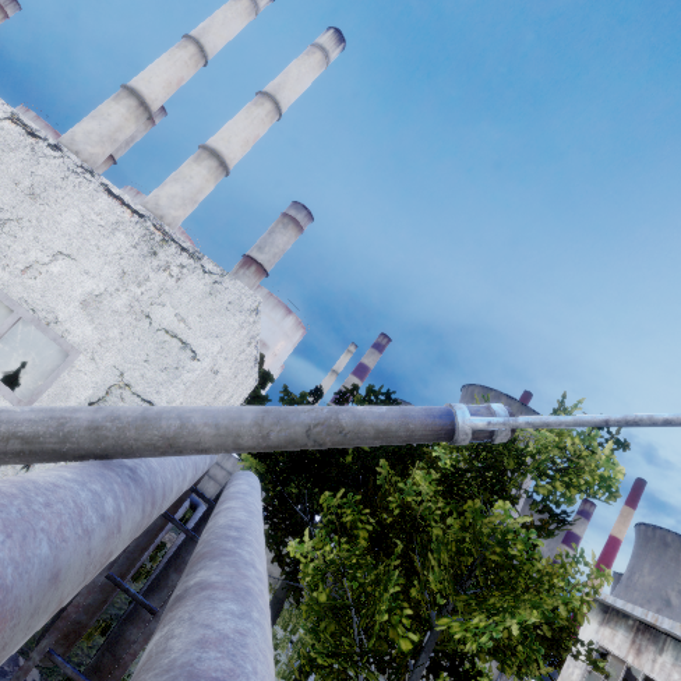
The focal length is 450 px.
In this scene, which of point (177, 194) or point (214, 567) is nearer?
point (214, 567)

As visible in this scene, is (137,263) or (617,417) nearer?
(617,417)

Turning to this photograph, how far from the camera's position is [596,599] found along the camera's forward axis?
2672cm

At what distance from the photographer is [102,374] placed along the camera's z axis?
789 cm

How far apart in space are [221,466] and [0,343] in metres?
14.2

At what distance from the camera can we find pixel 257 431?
278 cm

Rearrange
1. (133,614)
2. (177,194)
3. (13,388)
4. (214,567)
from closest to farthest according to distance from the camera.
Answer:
(214,567), (133,614), (13,388), (177,194)

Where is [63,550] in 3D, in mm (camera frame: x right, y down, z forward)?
(-986, 737, 1606)

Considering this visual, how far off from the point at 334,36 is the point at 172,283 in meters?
33.4

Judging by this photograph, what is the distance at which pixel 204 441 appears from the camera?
272cm

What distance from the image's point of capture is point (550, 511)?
8.54 metres

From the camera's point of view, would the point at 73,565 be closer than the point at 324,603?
Yes

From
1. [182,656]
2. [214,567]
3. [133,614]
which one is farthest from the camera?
[133,614]

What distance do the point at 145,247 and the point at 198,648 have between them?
8.05 metres

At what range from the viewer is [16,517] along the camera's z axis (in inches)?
56.3

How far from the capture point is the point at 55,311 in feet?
26.0

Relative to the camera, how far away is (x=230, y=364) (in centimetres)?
1117

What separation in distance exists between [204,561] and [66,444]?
3.50ft

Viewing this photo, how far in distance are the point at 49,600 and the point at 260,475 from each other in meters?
13.0

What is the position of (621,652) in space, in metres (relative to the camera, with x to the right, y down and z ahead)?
(13.76, 15.22, 23.74)

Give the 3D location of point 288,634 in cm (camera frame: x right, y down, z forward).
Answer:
(-235, 1271, 2043)

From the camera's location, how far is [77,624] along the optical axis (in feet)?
24.9

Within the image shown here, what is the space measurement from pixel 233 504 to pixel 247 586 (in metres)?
2.26
